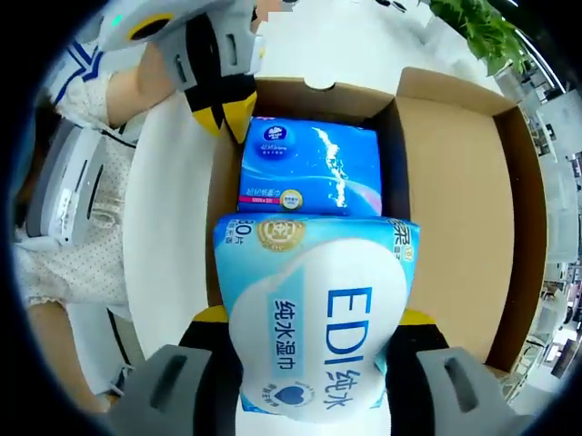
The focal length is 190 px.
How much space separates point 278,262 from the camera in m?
0.070

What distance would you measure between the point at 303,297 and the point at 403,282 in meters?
0.043

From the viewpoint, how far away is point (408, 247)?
0.258ft

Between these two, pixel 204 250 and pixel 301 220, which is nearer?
pixel 301 220

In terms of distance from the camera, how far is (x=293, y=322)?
6.4 centimetres

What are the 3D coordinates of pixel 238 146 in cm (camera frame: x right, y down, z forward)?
(-6.3, -7.0, 16.1)

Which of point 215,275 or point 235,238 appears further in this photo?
point 215,275

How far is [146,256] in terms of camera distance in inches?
7.72

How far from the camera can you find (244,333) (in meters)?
0.063

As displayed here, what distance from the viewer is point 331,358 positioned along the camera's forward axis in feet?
0.209

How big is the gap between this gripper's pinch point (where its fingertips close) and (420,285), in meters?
0.082

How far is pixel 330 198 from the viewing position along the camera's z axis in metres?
0.162

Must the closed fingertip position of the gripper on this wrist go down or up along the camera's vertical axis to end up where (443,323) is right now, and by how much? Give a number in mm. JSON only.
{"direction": "down", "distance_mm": 37}

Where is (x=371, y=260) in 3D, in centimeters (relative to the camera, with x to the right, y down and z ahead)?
(2.5, 1.5, 6.9)

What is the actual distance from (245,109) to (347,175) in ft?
0.340

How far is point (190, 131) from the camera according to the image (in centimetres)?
21.3

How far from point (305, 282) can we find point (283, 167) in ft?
0.381

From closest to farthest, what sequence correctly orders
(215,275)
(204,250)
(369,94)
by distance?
(215,275) → (369,94) → (204,250)

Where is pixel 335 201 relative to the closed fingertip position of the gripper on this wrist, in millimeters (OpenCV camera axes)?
(13, -73, 35)

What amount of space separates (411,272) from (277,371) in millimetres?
74

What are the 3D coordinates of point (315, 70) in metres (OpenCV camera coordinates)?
(0.014, -0.244, 0.237)

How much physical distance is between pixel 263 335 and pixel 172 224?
215 mm

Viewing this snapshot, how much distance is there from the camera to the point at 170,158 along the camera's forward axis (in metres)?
0.208

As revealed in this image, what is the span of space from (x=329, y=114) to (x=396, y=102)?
0.073m

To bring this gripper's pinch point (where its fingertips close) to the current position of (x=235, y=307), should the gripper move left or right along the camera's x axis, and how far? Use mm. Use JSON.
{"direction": "left", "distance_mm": 39}

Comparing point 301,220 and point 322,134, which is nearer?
point 301,220

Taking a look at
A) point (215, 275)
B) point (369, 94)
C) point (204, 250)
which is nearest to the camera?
point (215, 275)
